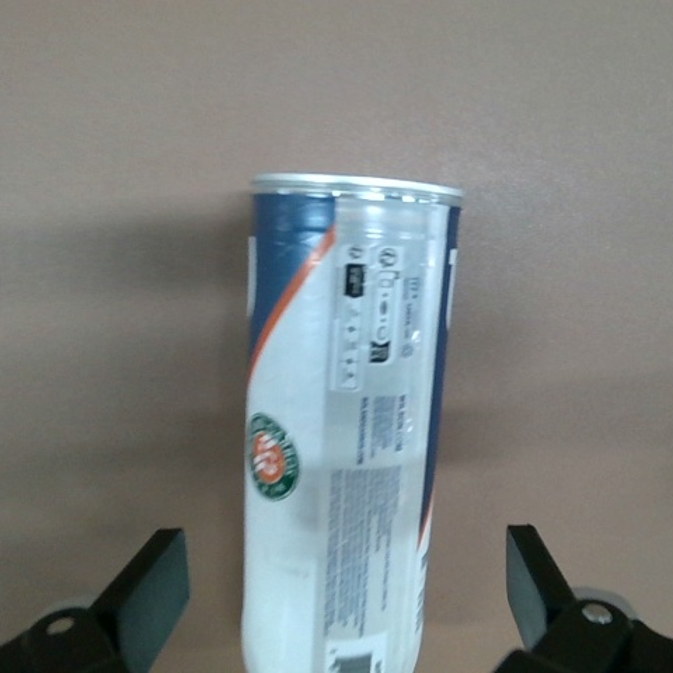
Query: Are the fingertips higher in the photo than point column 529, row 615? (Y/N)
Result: Y.
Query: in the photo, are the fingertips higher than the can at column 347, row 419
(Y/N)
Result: N.
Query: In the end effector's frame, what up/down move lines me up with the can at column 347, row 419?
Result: 34 mm up.
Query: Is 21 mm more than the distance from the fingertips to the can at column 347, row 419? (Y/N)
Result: N.
